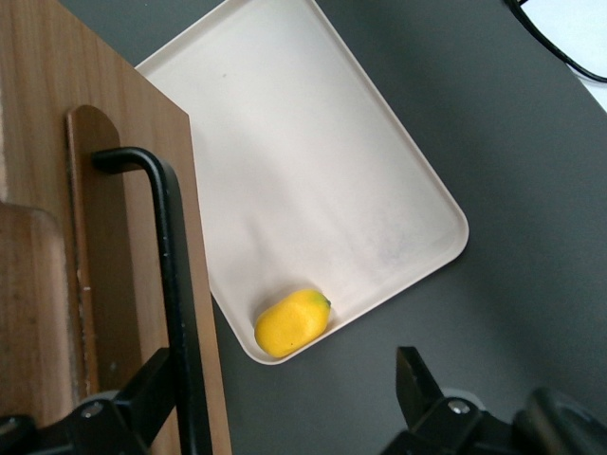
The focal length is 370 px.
> handle bar visible? Return a boolean.
true
> Camera distance of the point at column 491, row 322, in millimetres? Leave out the unit.
366
> Could you estimate how far the point at column 20, row 400 is from the camera, in millimetres? Leave out the unit.
114
